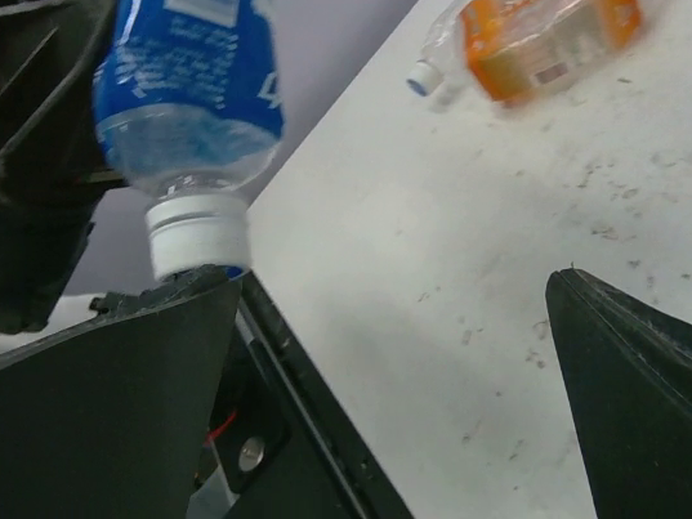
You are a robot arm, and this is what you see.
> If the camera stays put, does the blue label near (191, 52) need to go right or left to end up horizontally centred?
right
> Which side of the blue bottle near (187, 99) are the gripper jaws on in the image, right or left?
right
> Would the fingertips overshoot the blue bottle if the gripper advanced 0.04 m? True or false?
false
